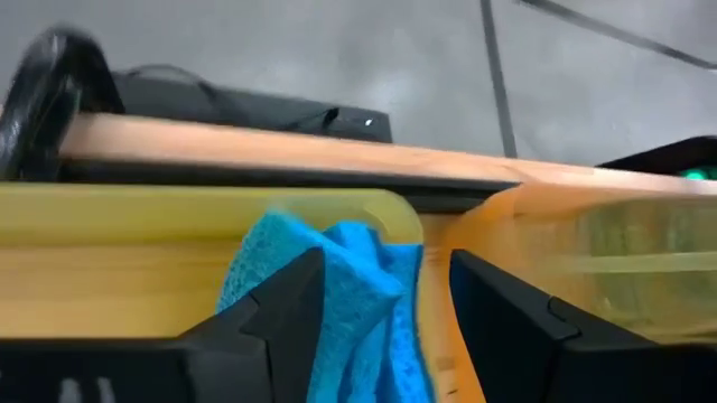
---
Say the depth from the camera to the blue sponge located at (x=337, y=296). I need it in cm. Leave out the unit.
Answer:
11.0
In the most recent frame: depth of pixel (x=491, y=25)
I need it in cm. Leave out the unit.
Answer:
162.3
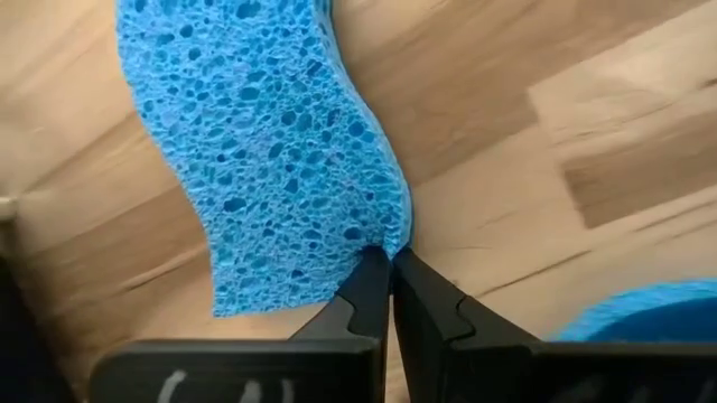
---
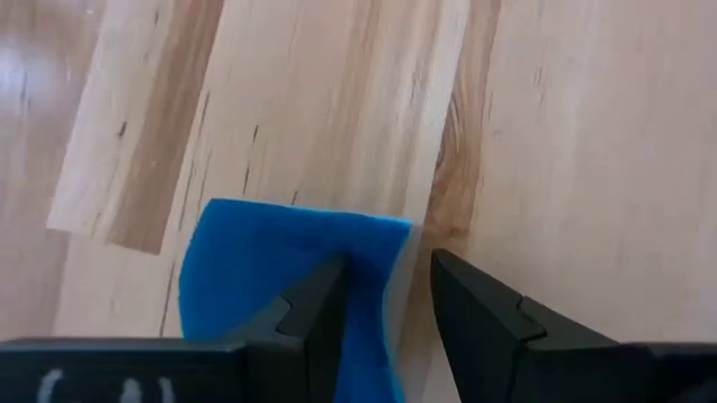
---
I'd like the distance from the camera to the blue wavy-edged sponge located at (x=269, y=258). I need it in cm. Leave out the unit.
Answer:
11.7
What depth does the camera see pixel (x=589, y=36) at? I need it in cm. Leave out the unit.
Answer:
13.0
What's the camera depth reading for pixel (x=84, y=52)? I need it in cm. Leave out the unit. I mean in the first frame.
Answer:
14.4
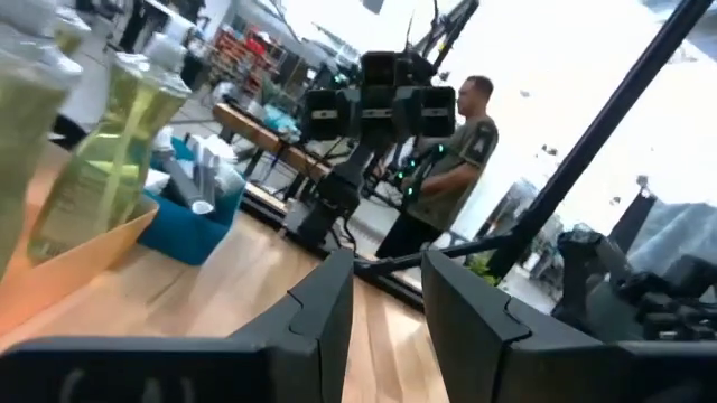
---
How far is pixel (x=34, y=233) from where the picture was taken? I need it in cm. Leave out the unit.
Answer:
31.9
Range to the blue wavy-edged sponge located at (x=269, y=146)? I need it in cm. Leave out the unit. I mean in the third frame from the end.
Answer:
10.5
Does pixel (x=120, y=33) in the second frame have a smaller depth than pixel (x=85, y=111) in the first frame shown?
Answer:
yes
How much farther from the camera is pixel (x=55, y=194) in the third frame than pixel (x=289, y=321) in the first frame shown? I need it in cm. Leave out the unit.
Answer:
6.4
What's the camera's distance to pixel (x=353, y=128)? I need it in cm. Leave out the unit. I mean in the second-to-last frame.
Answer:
13.1
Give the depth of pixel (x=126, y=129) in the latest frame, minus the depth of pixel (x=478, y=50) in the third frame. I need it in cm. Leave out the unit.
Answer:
18.5
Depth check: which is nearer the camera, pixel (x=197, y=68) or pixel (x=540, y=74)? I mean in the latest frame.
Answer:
pixel (x=540, y=74)
